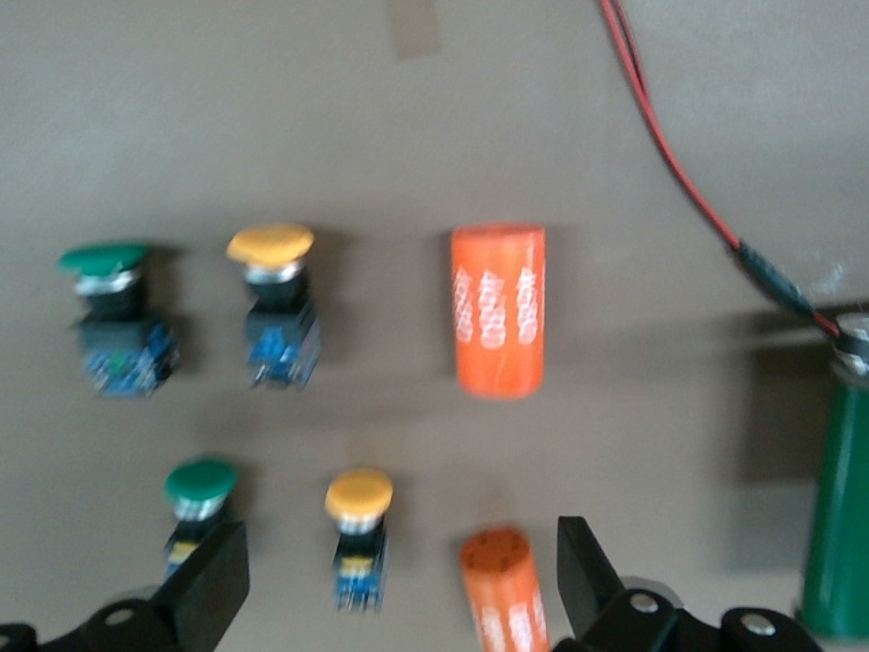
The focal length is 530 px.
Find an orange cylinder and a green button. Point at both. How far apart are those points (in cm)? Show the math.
Orange cylinder: pixel (498, 257), depth ≈ 24.0 cm
Green button: pixel (200, 481), depth ≈ 31.1 cm
Gap across the image ≈ 20.9 cm
Depth gap = 31.1 - 24.0 = 7.1 cm
Distance = √(gap across the image² + depth gap²) = √(20.9² + 7.1²) = 22.1 cm
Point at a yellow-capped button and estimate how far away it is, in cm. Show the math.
Position in the image: (273, 245)
Opposite edges: (228, 246), (310, 246)
Apparent size = 310 - 228 = 82 px
Physical size ≈ 3.9 cm
Depth = focal length · physical size / apparent size = 530 · 3.9 / 82 = 25.2 cm
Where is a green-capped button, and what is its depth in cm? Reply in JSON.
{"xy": [118, 257], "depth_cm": 26.7}
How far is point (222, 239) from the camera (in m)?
0.28
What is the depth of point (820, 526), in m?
0.27
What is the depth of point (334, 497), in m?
0.31
